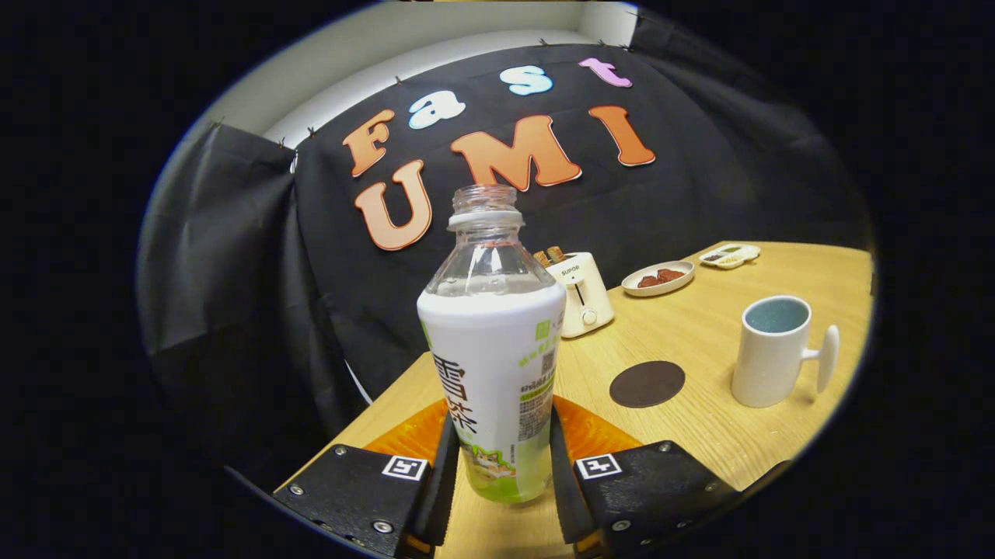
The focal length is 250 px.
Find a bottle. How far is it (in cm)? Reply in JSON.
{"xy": [494, 349], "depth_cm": 8.1}
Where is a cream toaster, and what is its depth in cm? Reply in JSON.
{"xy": [584, 293], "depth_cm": 43.4}
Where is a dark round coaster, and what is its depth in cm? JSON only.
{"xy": [647, 383], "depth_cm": 23.8}
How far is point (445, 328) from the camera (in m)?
0.08
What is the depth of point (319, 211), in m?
0.78
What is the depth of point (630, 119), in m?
0.60
